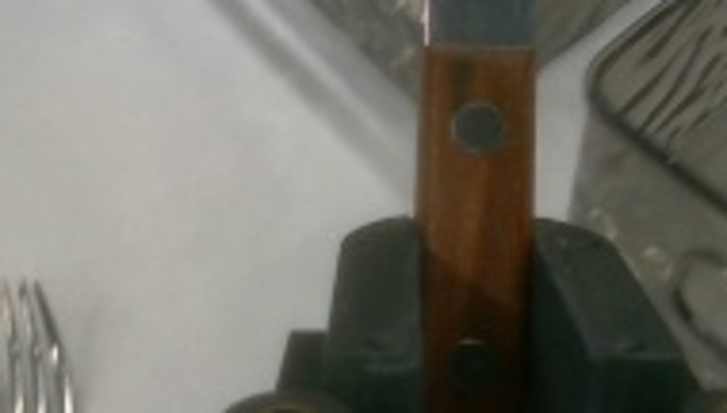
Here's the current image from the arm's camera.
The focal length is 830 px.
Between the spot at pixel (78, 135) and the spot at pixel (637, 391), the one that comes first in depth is the spot at pixel (637, 391).
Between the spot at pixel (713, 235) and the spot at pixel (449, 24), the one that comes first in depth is the spot at pixel (449, 24).
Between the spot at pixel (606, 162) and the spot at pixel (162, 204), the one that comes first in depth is the spot at pixel (606, 162).
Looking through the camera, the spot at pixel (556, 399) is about 7.7 cm away.
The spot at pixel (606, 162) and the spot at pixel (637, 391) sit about 9.9 cm from each other.
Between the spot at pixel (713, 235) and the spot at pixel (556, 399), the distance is 8.2 cm.
